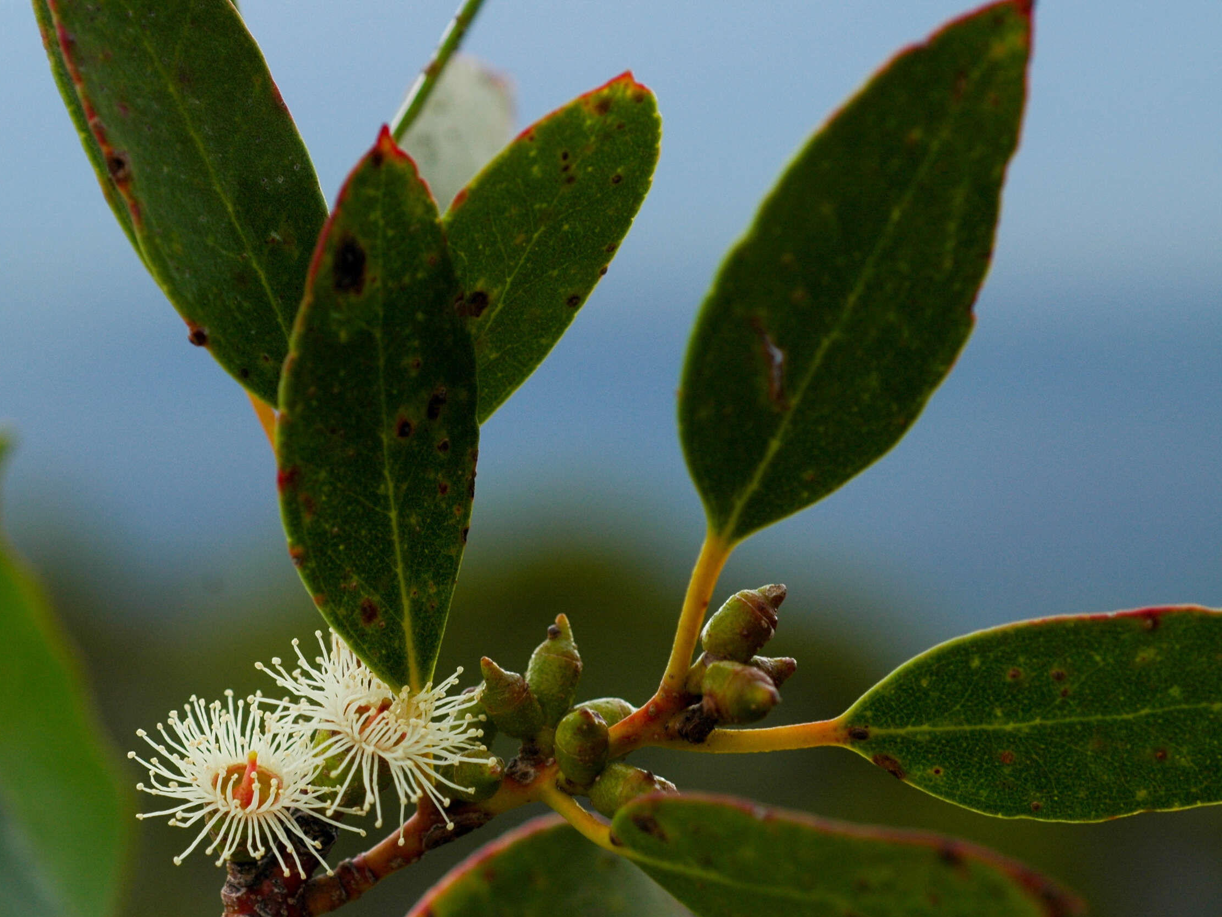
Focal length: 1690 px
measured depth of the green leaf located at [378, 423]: 4 in.
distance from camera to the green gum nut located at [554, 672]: 5 in.
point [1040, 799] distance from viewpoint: 5 in.
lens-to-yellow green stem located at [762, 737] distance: 5 in.
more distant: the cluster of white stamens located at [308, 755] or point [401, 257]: The cluster of white stamens located at [308, 755].
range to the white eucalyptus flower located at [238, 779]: 5 in.
